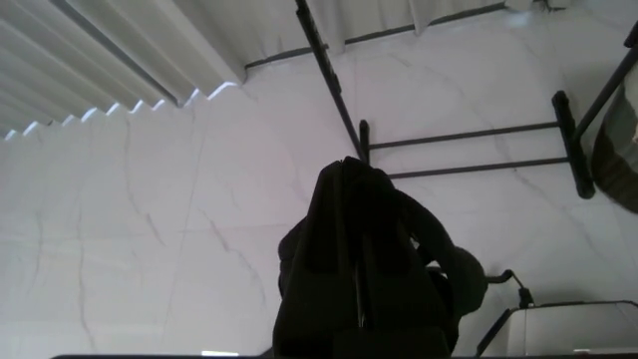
- camera depth of point (400, 120): 1.37 m
- camera-to-point (423, 66) distance: 1.44 m
- point (127, 70) depth value: 1.61 m
- point (254, 138) vs point (159, 104) nearer: point (254, 138)
- point (56, 305) camera depth: 1.51 m
- camera range to point (23, 261): 1.71 m
